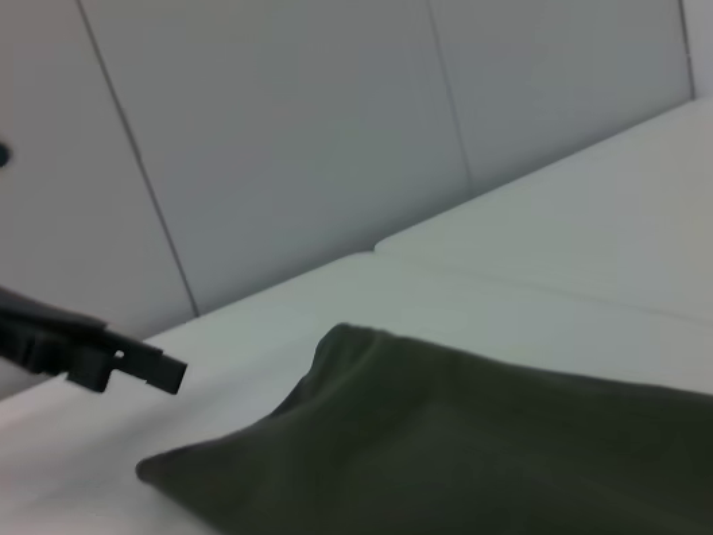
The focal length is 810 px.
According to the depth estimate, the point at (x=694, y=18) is one hundred fourteen centimetres from the camera.
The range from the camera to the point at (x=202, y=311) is eighty-nine centimetres.
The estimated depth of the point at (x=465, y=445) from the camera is forty-seven centimetres.
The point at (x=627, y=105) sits one hundred fifteen centimetres from the camera.
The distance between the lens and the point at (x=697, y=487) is thirty-eight centimetres.
